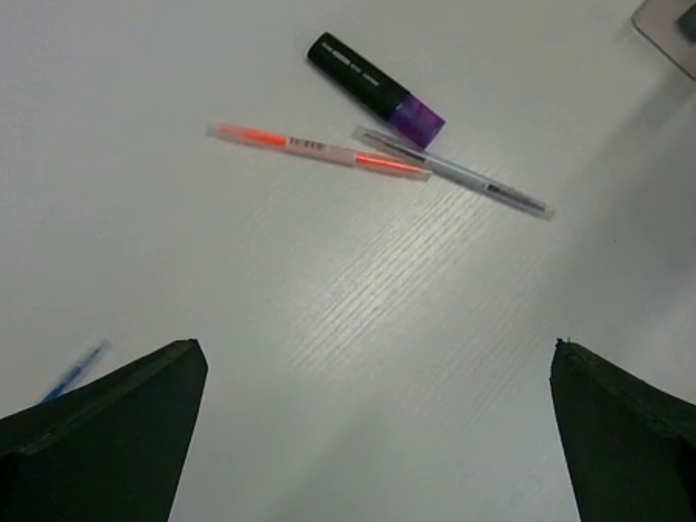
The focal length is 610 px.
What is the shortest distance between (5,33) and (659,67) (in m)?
0.469

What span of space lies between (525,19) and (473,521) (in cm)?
36.5

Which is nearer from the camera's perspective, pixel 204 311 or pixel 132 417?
pixel 132 417

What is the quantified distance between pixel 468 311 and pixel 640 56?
0.821ft

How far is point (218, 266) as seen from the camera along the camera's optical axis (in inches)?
15.78

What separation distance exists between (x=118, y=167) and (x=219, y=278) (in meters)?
0.097

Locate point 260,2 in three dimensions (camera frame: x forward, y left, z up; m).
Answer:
(0.438, 0.061, 0.181)

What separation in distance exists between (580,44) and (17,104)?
0.398m

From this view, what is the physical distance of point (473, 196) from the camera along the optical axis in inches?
16.81

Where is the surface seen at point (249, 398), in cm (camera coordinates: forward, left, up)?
(38.7, 6.1, -8.7)

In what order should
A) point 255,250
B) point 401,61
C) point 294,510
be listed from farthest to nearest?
point 401,61 > point 255,250 > point 294,510

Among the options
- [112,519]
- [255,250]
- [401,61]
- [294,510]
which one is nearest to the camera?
[112,519]

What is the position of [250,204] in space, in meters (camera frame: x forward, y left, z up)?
(0.410, 0.063, 0.037)

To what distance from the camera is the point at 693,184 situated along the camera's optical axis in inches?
17.61

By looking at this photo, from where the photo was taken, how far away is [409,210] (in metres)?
0.421

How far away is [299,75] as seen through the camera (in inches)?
16.96

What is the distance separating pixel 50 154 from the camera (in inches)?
15.90

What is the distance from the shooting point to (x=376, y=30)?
443mm

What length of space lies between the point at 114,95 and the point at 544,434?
0.365 m

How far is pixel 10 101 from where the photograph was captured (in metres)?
0.408

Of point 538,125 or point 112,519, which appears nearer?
point 112,519

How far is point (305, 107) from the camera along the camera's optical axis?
427 mm

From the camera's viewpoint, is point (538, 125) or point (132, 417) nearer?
point (132, 417)
